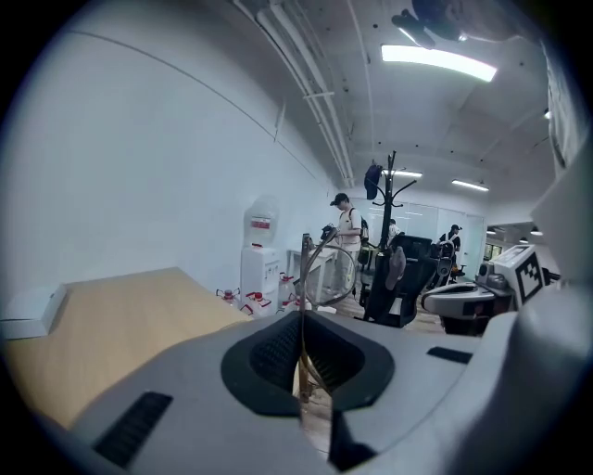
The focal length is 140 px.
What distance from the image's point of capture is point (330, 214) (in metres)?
4.250

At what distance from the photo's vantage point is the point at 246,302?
106.4 cm

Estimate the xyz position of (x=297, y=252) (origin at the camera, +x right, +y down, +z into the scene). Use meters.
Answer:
(-0.037, 0.221, 2.110)

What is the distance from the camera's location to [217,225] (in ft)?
3.464

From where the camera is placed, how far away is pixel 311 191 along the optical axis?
106.61 inches

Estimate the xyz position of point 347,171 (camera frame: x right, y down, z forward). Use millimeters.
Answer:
(1263, -1785, 3391)

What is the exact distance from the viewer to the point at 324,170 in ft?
10.920

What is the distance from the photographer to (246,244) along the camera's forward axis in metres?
1.335

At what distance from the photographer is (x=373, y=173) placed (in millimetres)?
998

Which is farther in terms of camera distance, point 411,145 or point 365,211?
point 365,211

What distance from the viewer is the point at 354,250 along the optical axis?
2.124 meters

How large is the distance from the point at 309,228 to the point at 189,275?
2.297m

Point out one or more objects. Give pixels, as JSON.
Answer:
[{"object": "glasses", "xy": [327, 270]}]

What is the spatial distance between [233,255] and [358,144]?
4.269 meters

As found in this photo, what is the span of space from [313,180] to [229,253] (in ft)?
7.342

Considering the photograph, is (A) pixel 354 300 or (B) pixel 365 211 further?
(B) pixel 365 211

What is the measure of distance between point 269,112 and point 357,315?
287.3cm

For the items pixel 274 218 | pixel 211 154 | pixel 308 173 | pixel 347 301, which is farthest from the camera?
pixel 308 173
